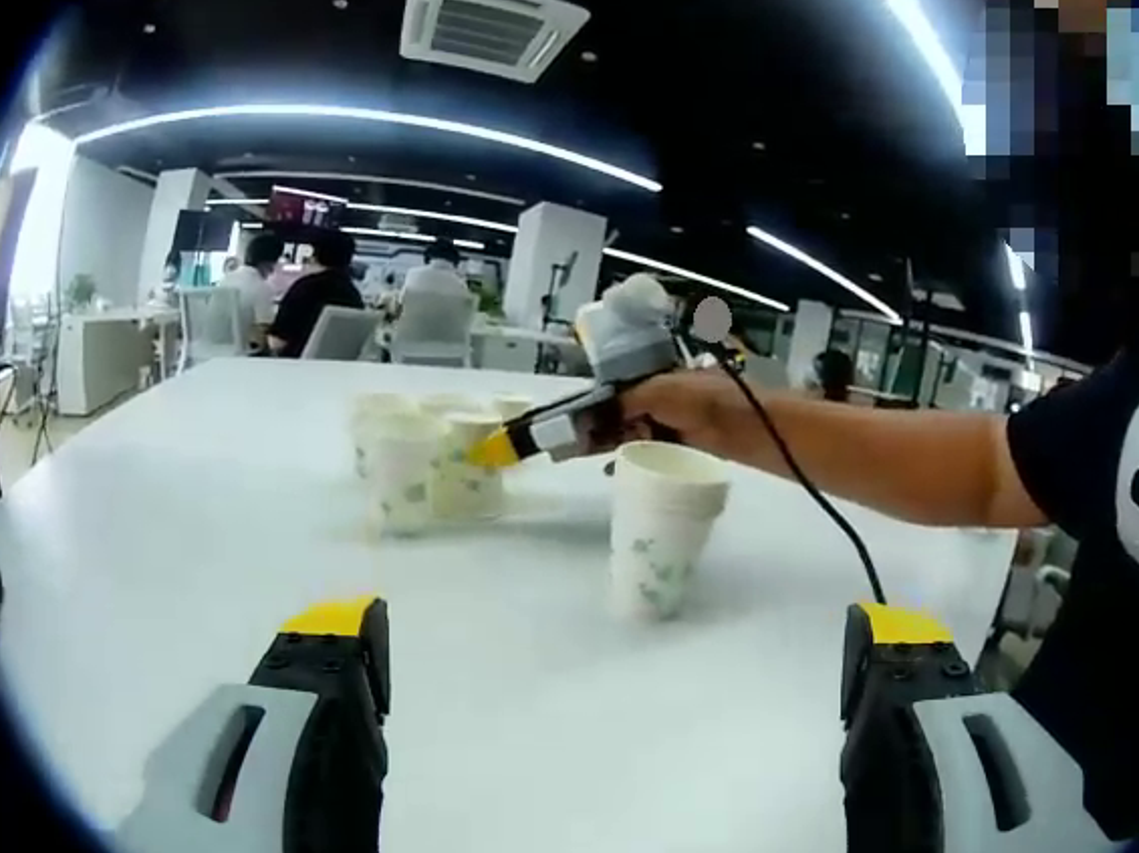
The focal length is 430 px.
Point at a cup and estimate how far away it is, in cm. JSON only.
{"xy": [668, 484], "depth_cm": 22.8}
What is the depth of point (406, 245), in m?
4.804
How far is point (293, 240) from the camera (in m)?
2.191
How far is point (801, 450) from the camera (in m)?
0.292
